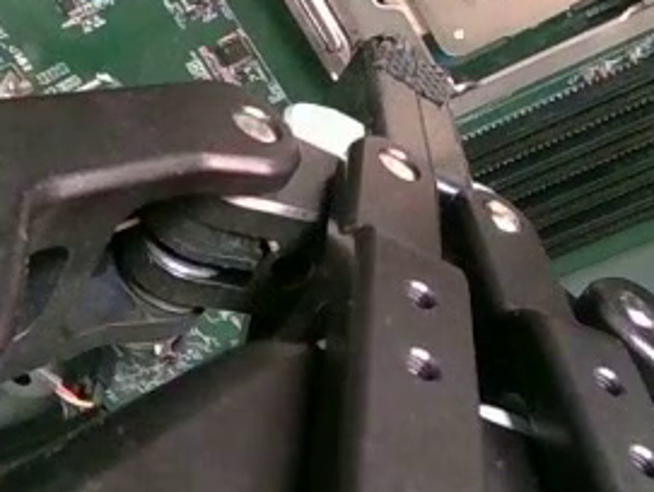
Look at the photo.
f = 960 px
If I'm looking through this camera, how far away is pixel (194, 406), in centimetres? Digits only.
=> 8
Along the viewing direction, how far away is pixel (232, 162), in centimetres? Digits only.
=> 11
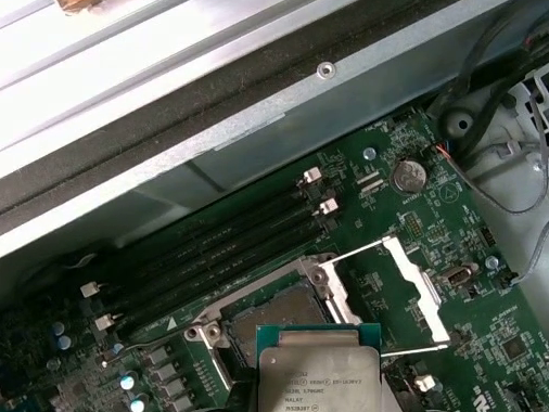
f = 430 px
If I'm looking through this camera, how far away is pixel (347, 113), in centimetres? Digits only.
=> 22
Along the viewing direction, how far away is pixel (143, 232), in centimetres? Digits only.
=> 26
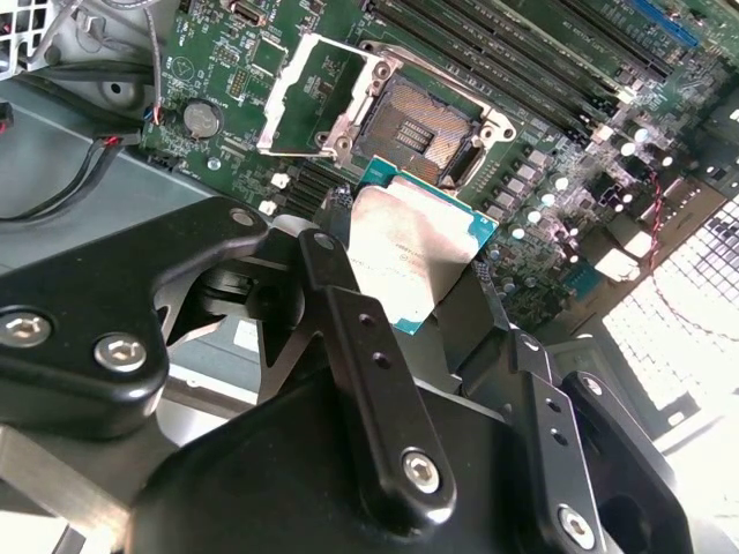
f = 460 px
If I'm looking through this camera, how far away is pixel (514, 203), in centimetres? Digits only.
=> 29
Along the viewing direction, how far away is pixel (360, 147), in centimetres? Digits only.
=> 27
